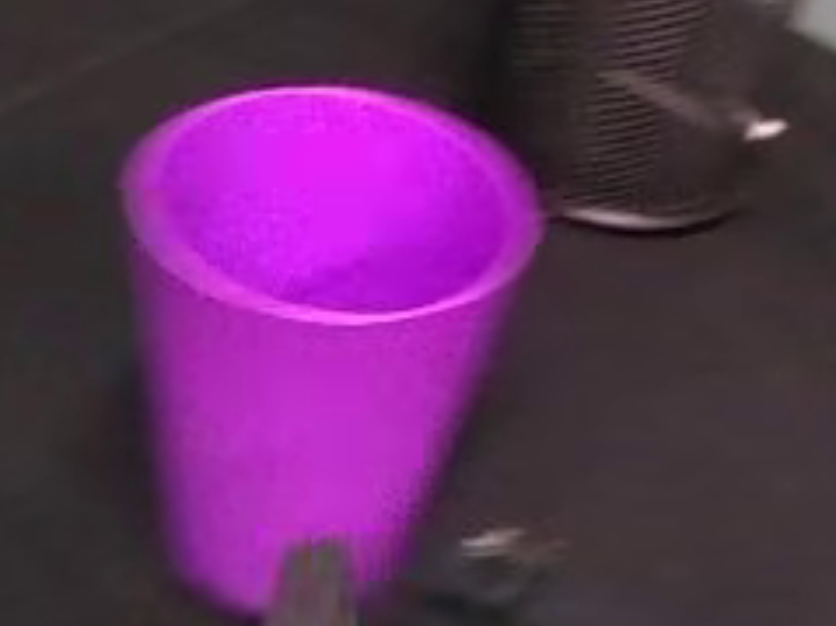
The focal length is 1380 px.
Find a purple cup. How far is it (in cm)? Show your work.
Position in the image: (330, 236)
Edges: (319, 90), (374, 583)
Apparent size = √((374 - 319)² + (583 - 90)²) = 496 px
True size ≈ 9.1 cm
Depth = focal length · true size / apparent size = 1380 · 9.1 / 496 = 25.3 cm
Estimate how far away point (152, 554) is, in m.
0.257
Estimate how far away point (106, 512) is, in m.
0.263
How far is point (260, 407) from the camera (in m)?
0.213
